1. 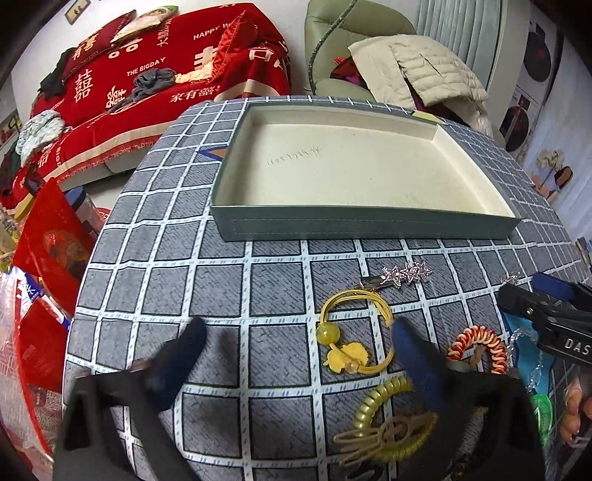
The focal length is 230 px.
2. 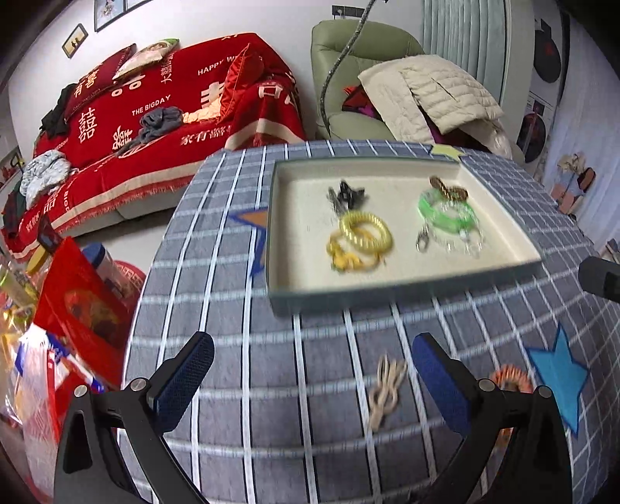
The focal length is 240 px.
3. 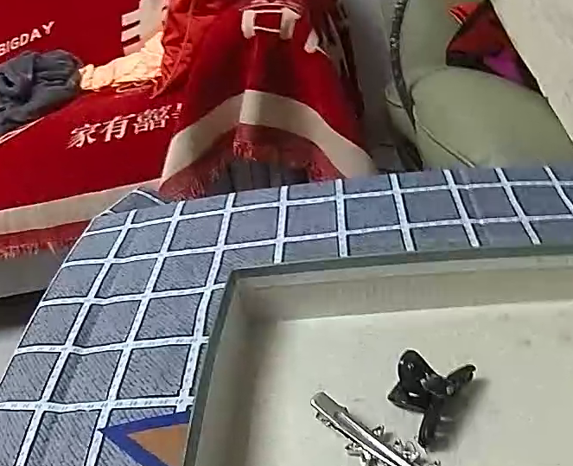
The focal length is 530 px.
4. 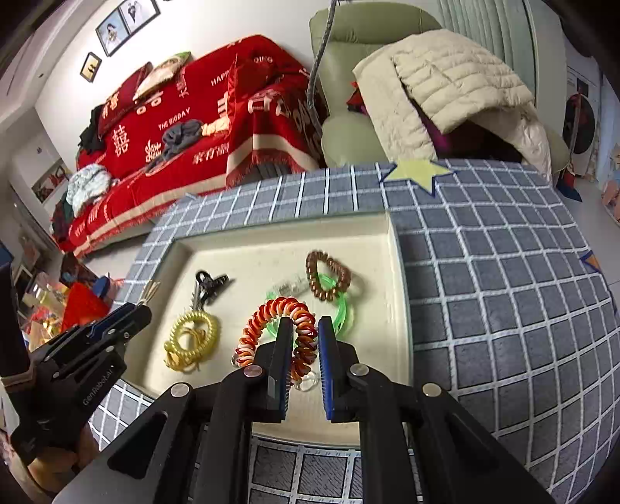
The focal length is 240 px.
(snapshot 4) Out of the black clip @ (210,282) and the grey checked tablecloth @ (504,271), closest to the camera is the grey checked tablecloth.
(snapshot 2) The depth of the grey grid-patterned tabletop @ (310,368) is 6.1 inches.
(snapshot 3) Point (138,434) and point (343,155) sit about 27.0 inches from each other.
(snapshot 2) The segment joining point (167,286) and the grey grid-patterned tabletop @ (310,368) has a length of 6.2 inches.
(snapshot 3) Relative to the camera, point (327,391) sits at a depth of 8.8 inches.
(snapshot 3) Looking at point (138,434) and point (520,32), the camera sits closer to point (138,434).
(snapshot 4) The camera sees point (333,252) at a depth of 10.1 inches.
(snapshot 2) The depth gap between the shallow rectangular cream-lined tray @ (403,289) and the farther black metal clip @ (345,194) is 3.8 inches.
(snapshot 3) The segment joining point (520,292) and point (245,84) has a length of 26.0 inches.
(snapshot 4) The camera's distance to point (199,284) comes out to 10.0 inches.
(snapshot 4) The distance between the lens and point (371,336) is 7.3 inches.
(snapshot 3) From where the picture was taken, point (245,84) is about 32.5 inches away.
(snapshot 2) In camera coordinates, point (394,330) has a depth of 6.8 inches.
